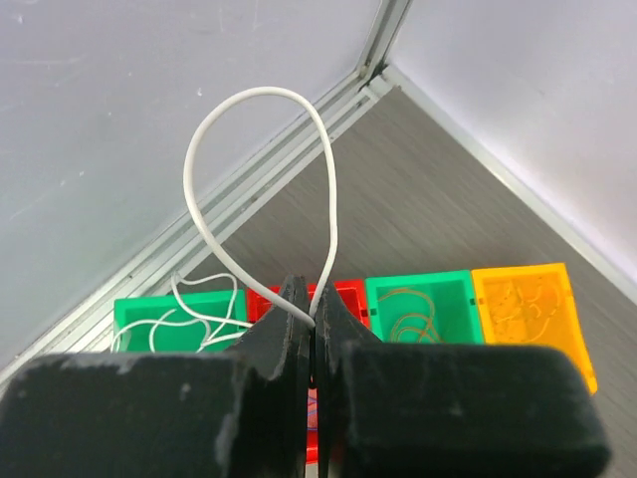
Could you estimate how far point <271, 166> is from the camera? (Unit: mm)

I'd say 525 mm.

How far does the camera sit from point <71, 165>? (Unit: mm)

About 287 mm from the camera.

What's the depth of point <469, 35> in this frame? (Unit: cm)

I'd estimate 47.4 cm.

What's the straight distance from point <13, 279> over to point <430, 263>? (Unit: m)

Roughly 0.443 m.

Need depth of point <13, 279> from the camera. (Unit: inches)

I'd say 13.2 in.

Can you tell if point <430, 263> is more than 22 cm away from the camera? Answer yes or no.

yes

